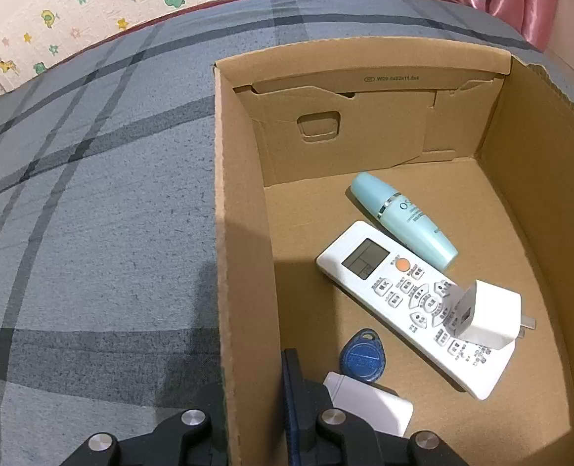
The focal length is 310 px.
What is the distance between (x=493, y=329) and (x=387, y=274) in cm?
7.3

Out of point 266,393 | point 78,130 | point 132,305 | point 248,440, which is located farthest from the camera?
point 78,130

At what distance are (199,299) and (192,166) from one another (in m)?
0.14

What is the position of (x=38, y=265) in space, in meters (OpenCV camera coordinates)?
(-0.255, 0.023, 0.236)

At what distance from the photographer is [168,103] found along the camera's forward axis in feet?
1.20

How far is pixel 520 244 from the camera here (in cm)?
19.3

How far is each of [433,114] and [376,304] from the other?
15.2 centimetres

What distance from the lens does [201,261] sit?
8.58 inches

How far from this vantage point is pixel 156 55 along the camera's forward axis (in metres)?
0.48

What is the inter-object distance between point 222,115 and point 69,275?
0.689ft

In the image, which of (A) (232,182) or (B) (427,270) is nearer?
(A) (232,182)

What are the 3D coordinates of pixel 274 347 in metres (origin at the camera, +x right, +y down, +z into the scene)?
(-0.004, 0.041, 0.105)

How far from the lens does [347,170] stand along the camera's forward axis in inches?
9.57

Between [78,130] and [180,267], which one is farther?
[78,130]

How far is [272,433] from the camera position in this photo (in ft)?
0.26

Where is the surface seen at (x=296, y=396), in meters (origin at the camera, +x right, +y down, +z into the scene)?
(0.004, 0.049, 0.082)

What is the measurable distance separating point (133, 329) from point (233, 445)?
164 mm

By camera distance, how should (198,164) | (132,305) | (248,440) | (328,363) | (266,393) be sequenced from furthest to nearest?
(198,164), (132,305), (328,363), (266,393), (248,440)

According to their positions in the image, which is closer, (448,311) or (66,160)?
(448,311)

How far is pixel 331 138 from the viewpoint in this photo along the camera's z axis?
218mm

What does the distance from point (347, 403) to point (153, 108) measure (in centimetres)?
40.6

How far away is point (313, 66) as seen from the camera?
168 mm

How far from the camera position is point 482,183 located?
8.97 inches
